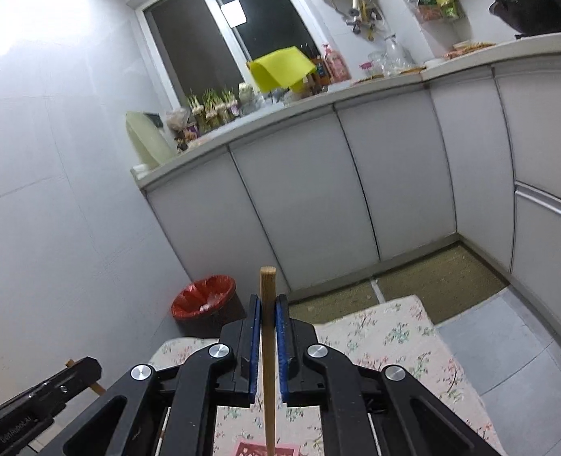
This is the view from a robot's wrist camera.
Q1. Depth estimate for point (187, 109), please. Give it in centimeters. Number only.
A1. 133.2

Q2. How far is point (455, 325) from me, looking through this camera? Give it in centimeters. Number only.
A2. 61.6

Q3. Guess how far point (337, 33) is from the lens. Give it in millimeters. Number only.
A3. 1099

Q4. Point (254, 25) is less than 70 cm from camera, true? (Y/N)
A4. N.

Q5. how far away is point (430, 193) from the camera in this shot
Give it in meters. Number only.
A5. 0.862

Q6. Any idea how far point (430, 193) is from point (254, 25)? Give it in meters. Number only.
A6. 1.423

